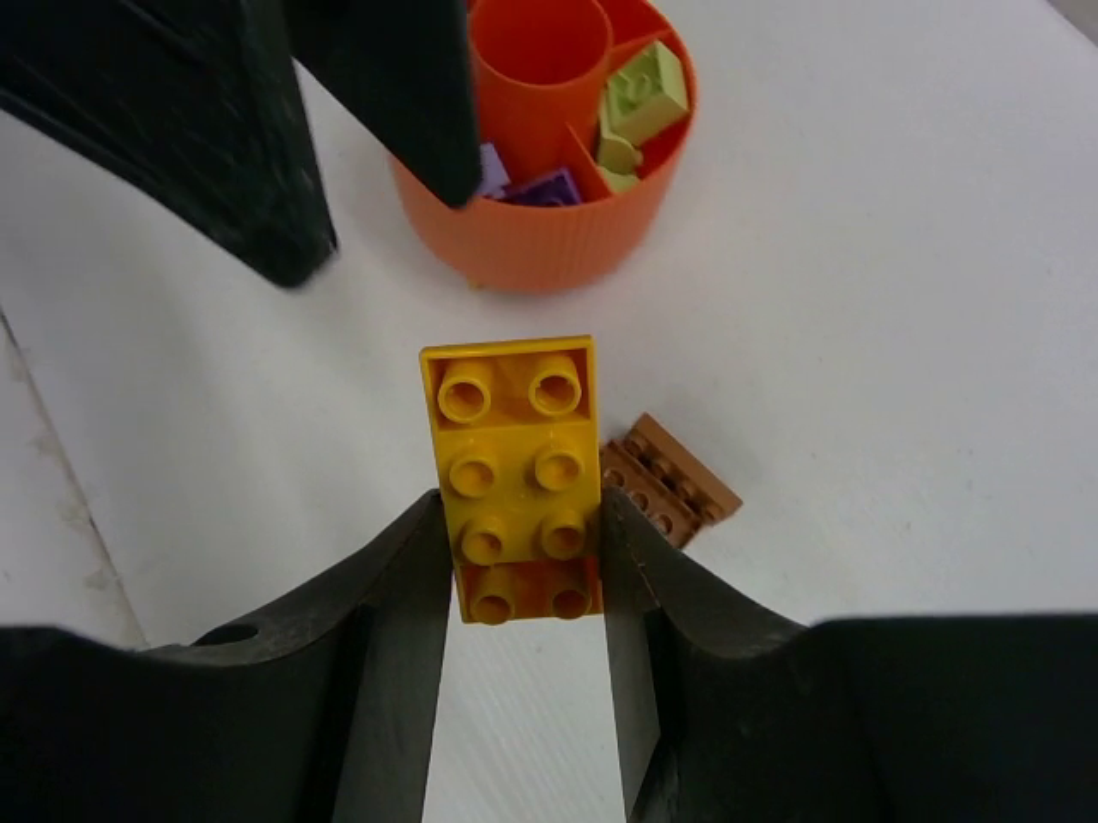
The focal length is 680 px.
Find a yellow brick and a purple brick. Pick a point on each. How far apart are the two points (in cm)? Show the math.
Yellow brick: at (512, 412), depth: about 12.9 cm
Purple brick: at (555, 189), depth: about 30.3 cm
Gap across the image: about 10.1 cm
Depth gap = 30.3 - 12.9 = 17.4 cm
Straight-line distance = sqrt(gap across the image^2 + depth gap^2) = sqrt(10.1^2 + 17.4^2) = 20.1 cm
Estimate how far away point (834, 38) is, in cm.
45.5
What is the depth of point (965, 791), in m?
0.029
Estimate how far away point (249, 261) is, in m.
0.115
